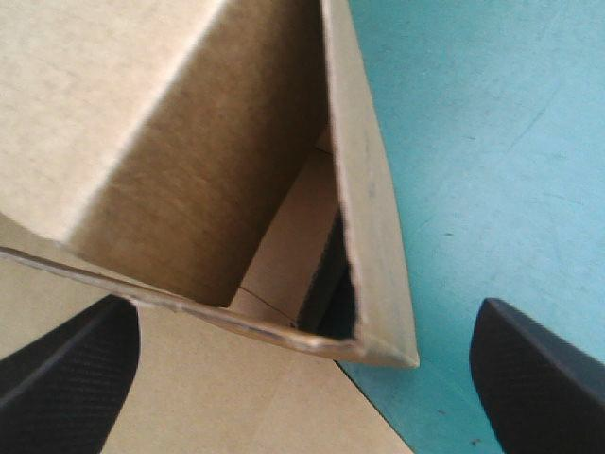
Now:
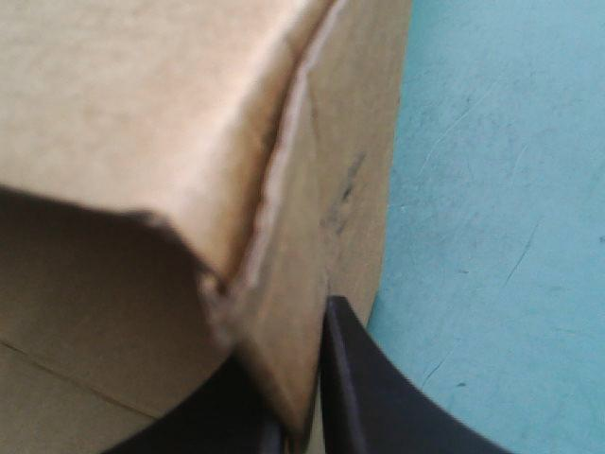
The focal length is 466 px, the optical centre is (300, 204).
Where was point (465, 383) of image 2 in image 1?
[452, 233]
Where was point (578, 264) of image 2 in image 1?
[586, 133]
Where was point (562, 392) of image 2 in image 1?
[537, 247]
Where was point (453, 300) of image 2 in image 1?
[455, 164]
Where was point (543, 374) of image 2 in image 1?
[523, 230]
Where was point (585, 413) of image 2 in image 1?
[554, 265]
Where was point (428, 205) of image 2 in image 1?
[450, 71]
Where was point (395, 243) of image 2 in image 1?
[411, 109]
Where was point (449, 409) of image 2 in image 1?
[433, 253]
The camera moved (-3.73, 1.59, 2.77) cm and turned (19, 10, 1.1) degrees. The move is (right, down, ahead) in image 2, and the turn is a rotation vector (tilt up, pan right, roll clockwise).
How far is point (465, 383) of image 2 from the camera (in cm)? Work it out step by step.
Match in image 1: (452, 233)
Lens distortion: small
Without the rotation = (452, 233) rotated by (-19, -10, -1.1) degrees = (376, 391)
Shift in x = 376 - 465 = -89 px
Pixels from centre = 376 - 300 = 76 px
Depth = (focal length * move right - pixels from centre * move ahead) / shift = (466 * (-3.73) - 76 * 2.77) / (-89) = (-1738.18 - 210.52) / (-89) = -1948.7 / (-89) = 21.9 cm
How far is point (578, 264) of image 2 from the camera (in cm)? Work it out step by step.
Match in image 1: (586, 133)
Lens distortion: small
Without the rotation = (586, 133) rotated by (-19, -10, -1.1) degrees = (484, 284)
Shift in x = 484 - 578 = -94 px
Pixels from centre = 484 - 300 = 184 px
Depth = (focal length * move right - pixels from centre * move ahead) / shift = (466 * (-3.73) - 184 * 2.77) / (-94) = (-1738.18 - 509.68) / (-94) = -2247.86 / (-94) = 23.9 cm
